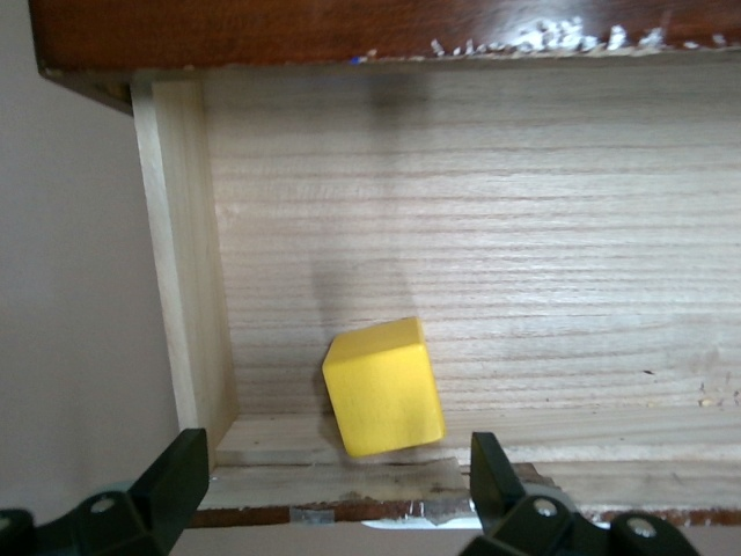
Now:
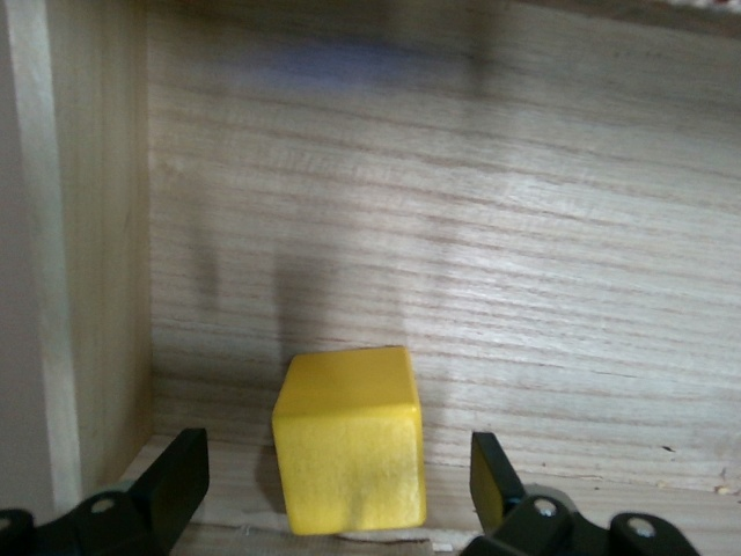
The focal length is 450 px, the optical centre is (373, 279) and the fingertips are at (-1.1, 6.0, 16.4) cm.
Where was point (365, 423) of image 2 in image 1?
[388, 363]
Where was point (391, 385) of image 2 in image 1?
[405, 337]
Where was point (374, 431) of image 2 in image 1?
[395, 368]
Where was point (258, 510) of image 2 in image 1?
[323, 449]
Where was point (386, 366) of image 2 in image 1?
[401, 328]
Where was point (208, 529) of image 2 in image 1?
[288, 468]
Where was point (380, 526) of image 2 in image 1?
[412, 443]
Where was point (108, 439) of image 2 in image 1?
[211, 408]
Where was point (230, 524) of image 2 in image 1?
[304, 462]
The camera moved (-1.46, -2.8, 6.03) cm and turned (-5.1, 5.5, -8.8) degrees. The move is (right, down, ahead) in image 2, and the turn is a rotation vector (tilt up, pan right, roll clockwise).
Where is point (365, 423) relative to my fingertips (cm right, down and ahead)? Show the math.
Same point in image 1: (388, 363)
Lens distortion: small
With the camera's turn undone = (388, 363) rotated by (5.1, -5.5, 8.8) degrees = (335, 320)
Shift in y = 320 - 423 = -103 px
Pixels from centre = 320 - 279 = 41 px
Depth = (focal length * move down - pixels from centre * move ahead) / shift = (450 * (-2.8) - 41 * 6.03) / (-103) = (-1260 - 247.23) / (-103) = -1507.23 / (-103) = 14.6 cm
Right of the camera = (x - centre x) * depth / focal length = (365 - 373) * 14.6 / 450 = -0.3 cm
Down from the camera = (y - centre y) * depth / focal length = (423 - 279) * 14.6 / 450 = 4.7 cm
Offset = (right, down, depth) - fingertips = (-0.3, 4.7, 14.6) - (-1.1, 6.0, 16.4) = (0.8, -1.3, -1.8) cm
Is that point where the fingertips would close? maybe
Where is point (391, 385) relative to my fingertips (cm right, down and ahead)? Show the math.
Same point in image 1: (405, 337)
Lens distortion: small
With the camera's turn undone = (405, 337) rotated by (5.1, -5.5, 8.8) degrees = (356, 298)
Shift in y = 298 - 385 = -87 px
Pixels from centre = 298 - 279 = 19 px
Depth = (focal length * move down - pixels from centre * move ahead) / shift = (450 * (-2.8) - 19 * 6.03) / (-87) = (-1260 - 114.57) / (-87) = -1374.57 / (-87) = 15.8 cm
Right of the camera = (x - centre x) * depth / focal length = (391 - 373) * 15.8 / 450 = 0.6 cm
Down from the camera = (y - centre y) * depth / focal length = (385 - 279) * 15.8 / 450 = 3.7 cm
Offset = (right, down, depth) - fingertips = (0.6, 3.7, 15.8) - (-1.1, 6.0, 16.4) = (1.7, -2.3, -0.6) cm
Is that point where the fingertips would close? no
